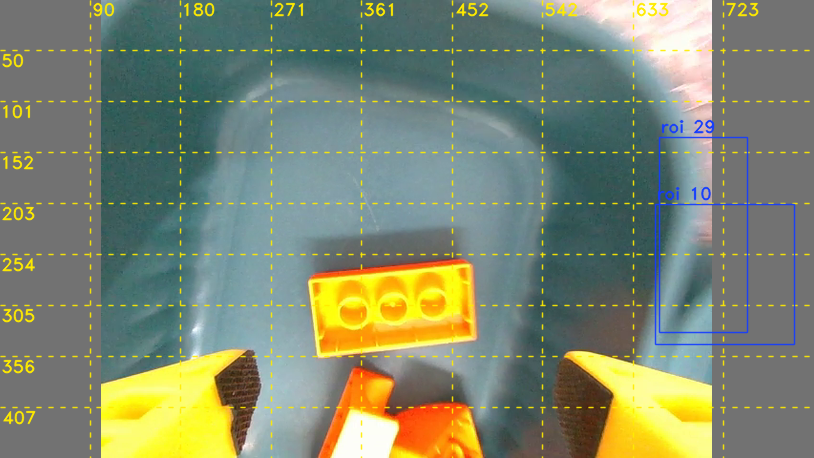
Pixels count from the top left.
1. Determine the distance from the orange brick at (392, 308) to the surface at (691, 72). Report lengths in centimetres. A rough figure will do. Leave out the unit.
17
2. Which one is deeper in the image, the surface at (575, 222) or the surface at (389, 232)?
surface at (389, 232)
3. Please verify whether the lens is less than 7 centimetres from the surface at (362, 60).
no
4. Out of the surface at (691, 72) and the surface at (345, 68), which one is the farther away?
surface at (691, 72)
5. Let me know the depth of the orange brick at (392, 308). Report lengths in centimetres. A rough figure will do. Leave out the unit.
15
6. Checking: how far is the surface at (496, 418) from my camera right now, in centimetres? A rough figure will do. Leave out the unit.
16
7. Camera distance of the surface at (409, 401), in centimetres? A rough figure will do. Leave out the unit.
17
